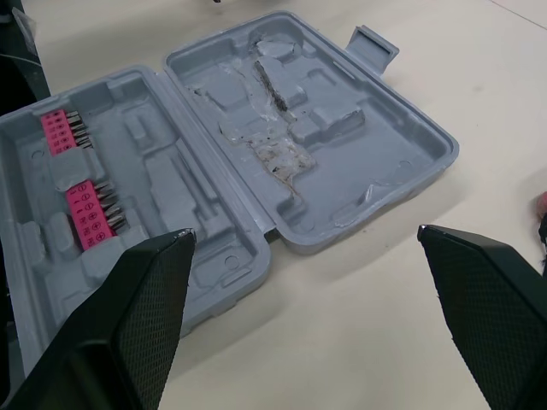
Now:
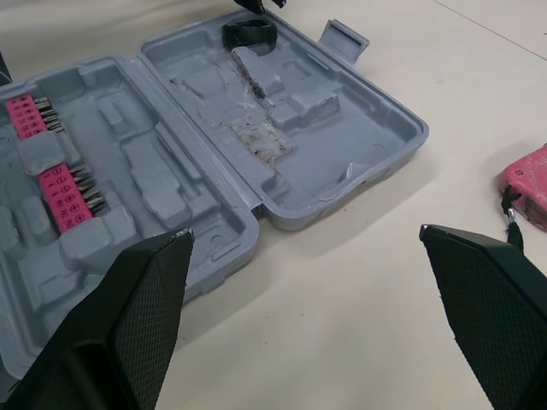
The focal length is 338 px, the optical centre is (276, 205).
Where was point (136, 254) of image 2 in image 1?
on the gripper
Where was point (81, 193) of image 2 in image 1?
[103, 210]
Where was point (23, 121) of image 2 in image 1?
[55, 137]
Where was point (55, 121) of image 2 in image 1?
[84, 136]
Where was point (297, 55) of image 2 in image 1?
[322, 63]
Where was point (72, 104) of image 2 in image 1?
[100, 117]
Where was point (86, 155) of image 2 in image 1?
[111, 171]
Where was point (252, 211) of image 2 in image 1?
[265, 235]
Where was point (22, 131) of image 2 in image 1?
[54, 146]
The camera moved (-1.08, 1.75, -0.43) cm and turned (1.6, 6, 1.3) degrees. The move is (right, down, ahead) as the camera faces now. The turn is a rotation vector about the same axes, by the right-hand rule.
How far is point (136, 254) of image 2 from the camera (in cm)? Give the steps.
Match in image 1: it moves with the camera, so can't triangulate
Depth by eye ~ 7.6 cm
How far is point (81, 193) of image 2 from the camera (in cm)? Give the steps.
Match in image 1: (103, 210)
Lens distortion: small
Corrected for the turn = (103, 210) rotated by (-1.6, -6, -1.3) degrees = (56, 225)
Shift in y = 225 - 193 = 32 px
Pixels from centre = 225 - 205 = 20 px
Depth = (focal length * move down - pixels from centre * move ahead) / shift = (338 * 1.75 - 20 * (-0.43)) / 32 = (591.5 - (-8.6)) / 32 = 600.1 / 32 = 18.8 cm
